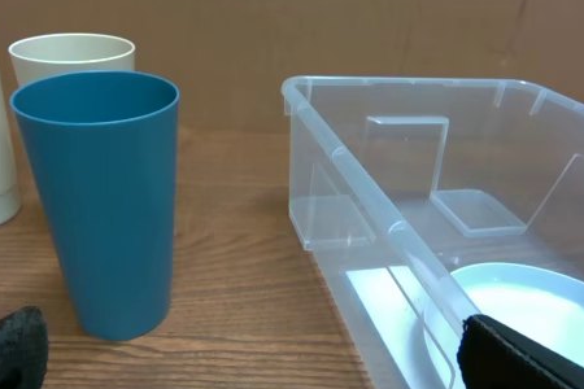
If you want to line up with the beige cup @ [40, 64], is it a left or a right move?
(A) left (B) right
A
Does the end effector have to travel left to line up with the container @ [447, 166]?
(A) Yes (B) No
B
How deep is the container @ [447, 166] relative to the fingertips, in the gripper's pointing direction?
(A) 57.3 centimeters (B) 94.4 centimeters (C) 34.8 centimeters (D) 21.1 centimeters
C
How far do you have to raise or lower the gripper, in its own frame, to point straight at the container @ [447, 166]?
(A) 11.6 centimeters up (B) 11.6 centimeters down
B
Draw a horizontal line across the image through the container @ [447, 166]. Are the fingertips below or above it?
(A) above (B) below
B
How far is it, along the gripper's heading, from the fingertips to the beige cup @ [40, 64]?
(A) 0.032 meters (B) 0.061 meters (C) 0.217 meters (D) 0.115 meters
C
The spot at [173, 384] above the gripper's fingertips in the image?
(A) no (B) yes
A
